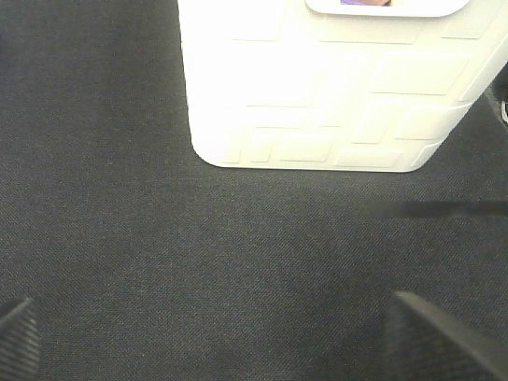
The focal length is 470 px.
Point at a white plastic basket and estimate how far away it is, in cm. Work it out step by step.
Pixel: (320, 93)
Endpoints: (186, 86), (488, 86)
Apparent size = 488 - 186 = 302 px
Physical size ~ 20.6 cm
Distance from the camera = focal length * physical size / apparent size = 470 * 20.6 / 302 = 32.1 cm
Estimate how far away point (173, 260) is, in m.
0.37
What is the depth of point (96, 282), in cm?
35.7
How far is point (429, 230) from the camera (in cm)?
38.9
